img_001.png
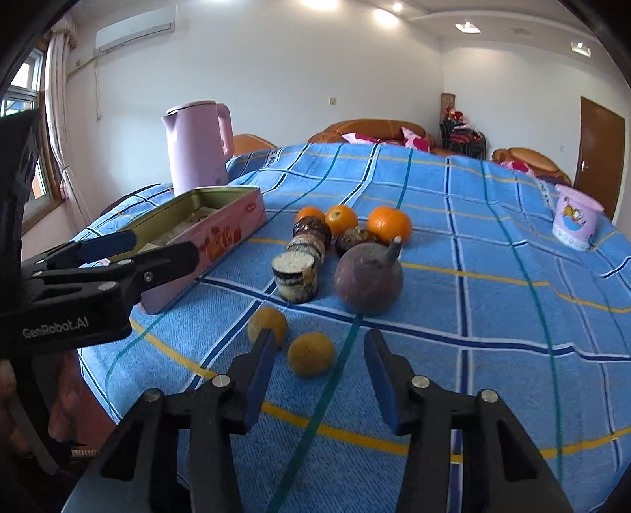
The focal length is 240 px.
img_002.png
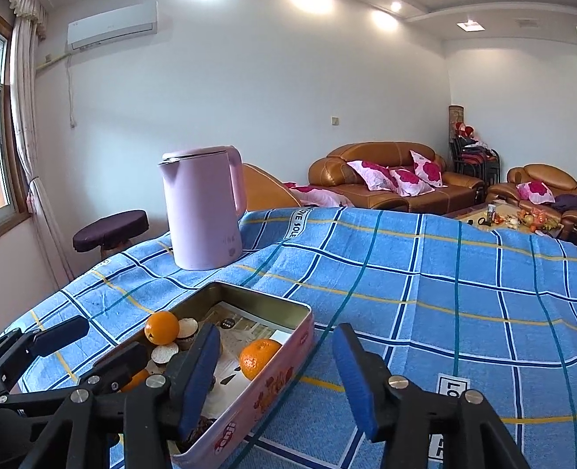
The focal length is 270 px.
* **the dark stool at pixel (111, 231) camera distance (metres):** 1.514
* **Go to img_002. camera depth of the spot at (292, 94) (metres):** 2.388
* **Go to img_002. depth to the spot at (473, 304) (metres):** 0.299
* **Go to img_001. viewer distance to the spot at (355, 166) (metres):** 0.445
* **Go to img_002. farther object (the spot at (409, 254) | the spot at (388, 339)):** spot at (409, 254)
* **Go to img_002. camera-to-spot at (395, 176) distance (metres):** 2.398
